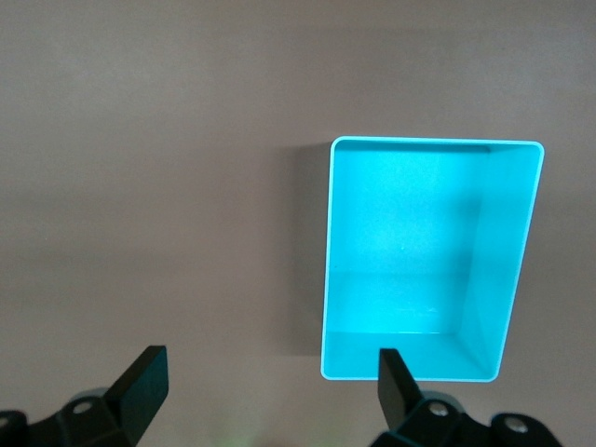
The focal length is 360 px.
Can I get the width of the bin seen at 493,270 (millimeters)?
252 millimeters

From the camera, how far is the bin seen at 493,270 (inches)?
It's about 19.1 inches away.

